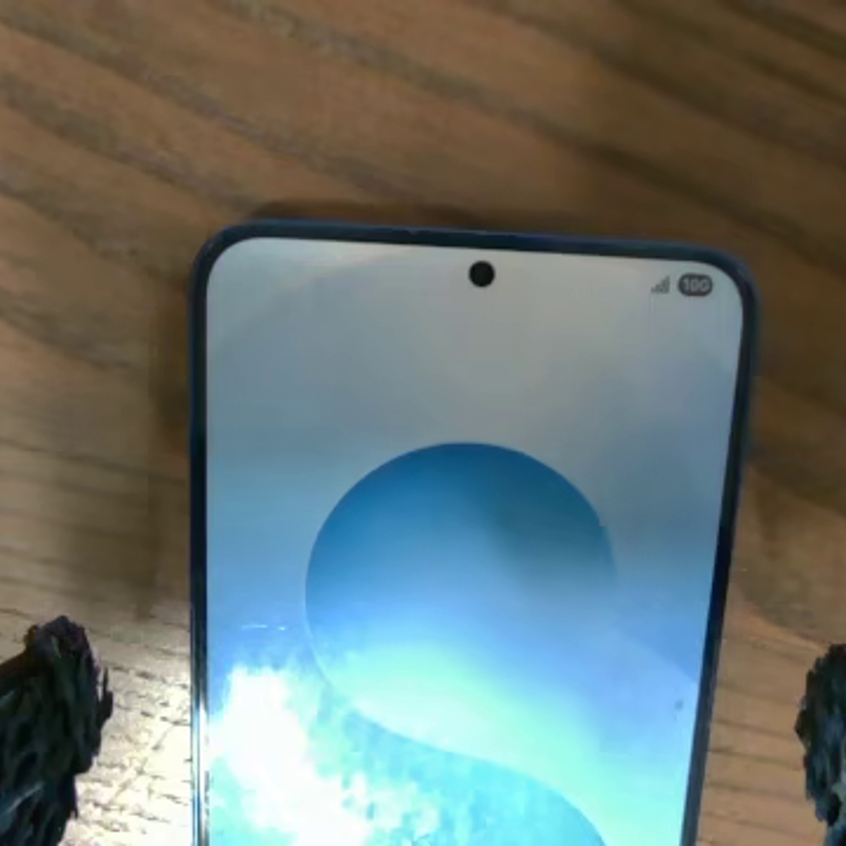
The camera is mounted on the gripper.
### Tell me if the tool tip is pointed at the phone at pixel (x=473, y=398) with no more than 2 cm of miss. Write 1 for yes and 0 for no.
0

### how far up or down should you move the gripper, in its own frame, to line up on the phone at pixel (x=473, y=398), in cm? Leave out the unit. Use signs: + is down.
-3.0

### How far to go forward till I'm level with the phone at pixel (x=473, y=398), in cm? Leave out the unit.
2.2

